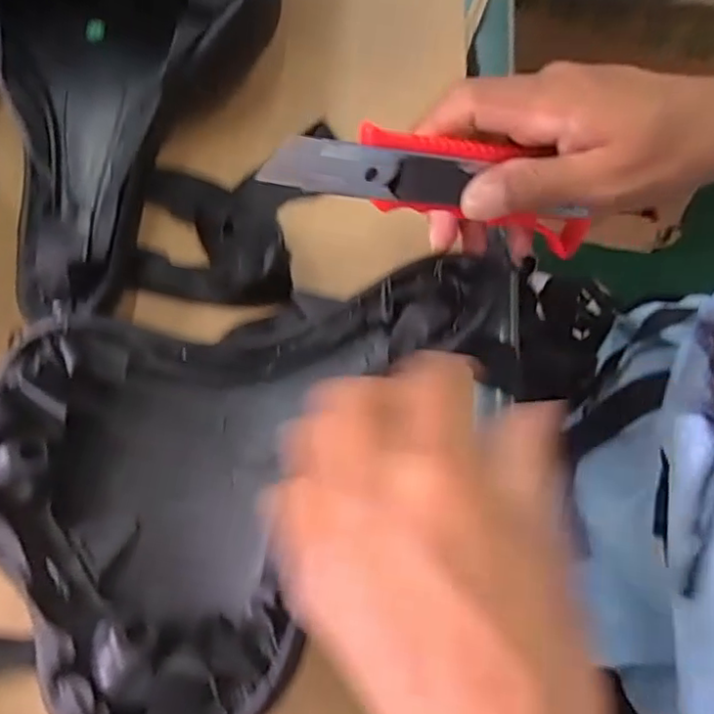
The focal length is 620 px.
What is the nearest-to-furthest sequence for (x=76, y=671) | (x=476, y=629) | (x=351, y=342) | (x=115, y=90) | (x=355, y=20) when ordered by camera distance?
(x=476, y=629), (x=76, y=671), (x=351, y=342), (x=115, y=90), (x=355, y=20)

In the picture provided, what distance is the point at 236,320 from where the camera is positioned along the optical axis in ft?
1.029

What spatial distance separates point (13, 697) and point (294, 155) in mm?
258

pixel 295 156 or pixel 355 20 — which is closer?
pixel 295 156

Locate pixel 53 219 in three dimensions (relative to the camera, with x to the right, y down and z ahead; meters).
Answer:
(-0.144, -0.065, 0.284)

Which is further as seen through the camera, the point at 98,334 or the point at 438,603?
the point at 98,334

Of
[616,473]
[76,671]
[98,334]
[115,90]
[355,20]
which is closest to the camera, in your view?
[76,671]

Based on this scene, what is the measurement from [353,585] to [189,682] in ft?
0.285

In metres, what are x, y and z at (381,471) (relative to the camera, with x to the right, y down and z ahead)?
(0.006, 0.030, 0.165)

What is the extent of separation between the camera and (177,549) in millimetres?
245

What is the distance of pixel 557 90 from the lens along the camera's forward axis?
0.237 metres

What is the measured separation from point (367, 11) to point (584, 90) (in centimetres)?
28.5

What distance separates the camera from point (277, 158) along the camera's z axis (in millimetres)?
213

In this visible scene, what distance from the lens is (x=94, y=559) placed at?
0.241 metres

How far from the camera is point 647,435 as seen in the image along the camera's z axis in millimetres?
396

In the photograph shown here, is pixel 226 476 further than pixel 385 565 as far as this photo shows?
Yes

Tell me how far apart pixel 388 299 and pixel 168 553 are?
14.2 centimetres

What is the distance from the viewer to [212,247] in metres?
0.320

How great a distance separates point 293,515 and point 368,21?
16.09 inches

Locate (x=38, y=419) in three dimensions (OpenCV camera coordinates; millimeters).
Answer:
(-127, 25, 238)

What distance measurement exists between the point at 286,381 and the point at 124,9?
0.228m

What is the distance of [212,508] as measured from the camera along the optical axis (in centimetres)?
24.9

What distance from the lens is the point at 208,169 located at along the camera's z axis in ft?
1.112
